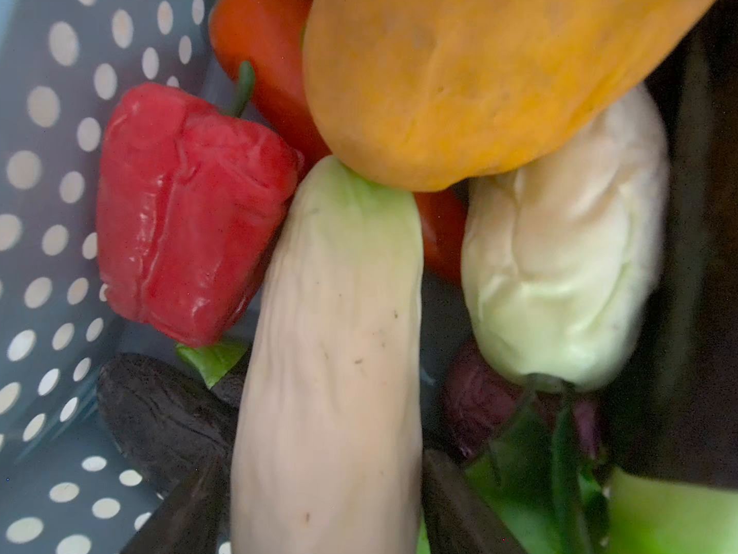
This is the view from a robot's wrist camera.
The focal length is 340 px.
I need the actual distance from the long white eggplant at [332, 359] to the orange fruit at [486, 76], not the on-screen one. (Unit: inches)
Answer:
2.4
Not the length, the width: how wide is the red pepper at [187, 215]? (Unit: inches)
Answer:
2.0
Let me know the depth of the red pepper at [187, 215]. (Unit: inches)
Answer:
3.7
